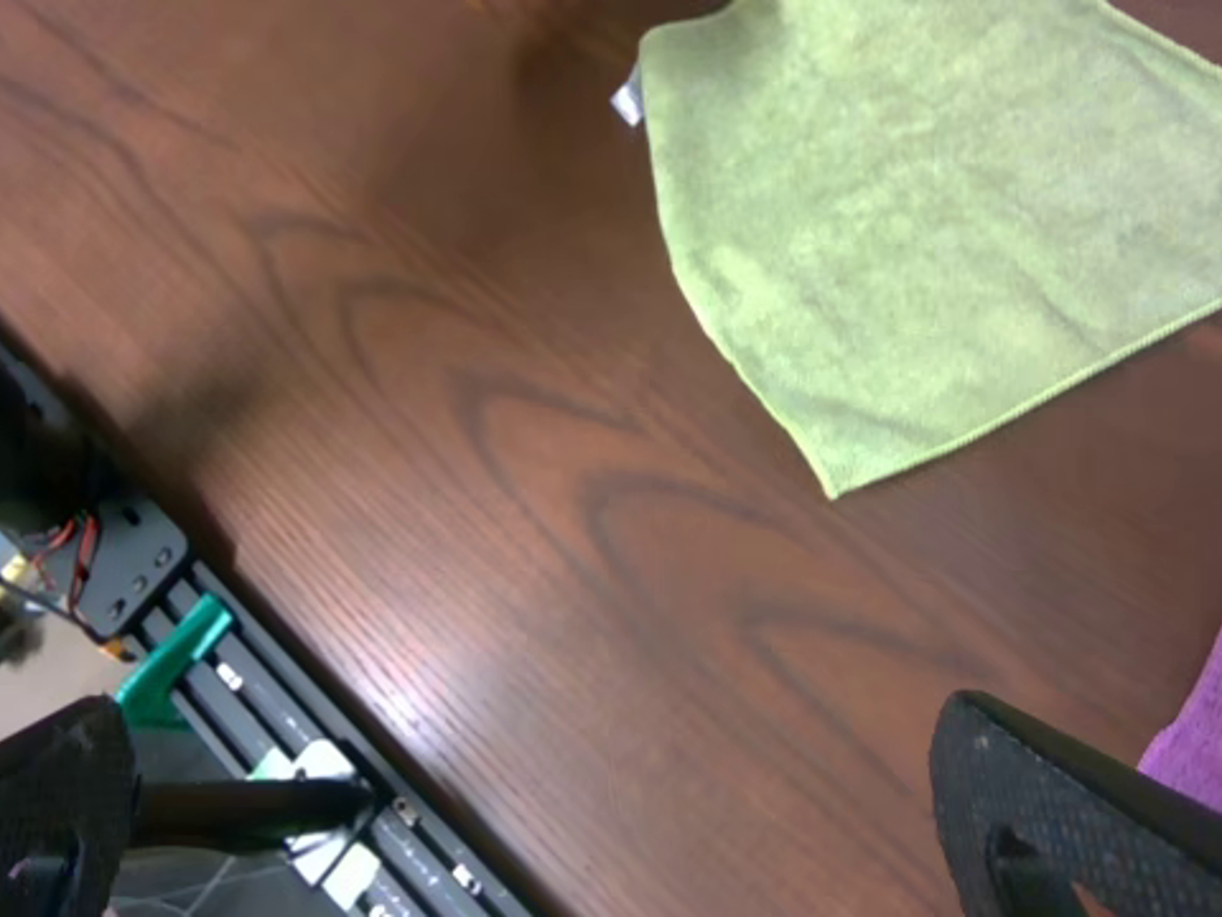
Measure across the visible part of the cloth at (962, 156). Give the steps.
Real size ~ 28.9 cm
Endpoints: (691, 299), (1173, 46)
Apparent size = sqrt((1173 - 691)**2 + (299 - 46)**2) = 544 px
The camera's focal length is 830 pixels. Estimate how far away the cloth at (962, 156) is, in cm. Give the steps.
Distance from the camera = focal length * real size / apparent size = 830 * 28.9 / 544 = 44.1 cm
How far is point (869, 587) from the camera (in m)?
0.384
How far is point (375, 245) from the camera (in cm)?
52.1
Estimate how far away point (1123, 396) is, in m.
0.385
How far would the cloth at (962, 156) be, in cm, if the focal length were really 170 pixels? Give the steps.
Distance from the camera = focal length * real size / apparent size = 170 * 28.9 / 544 = 9.0 cm
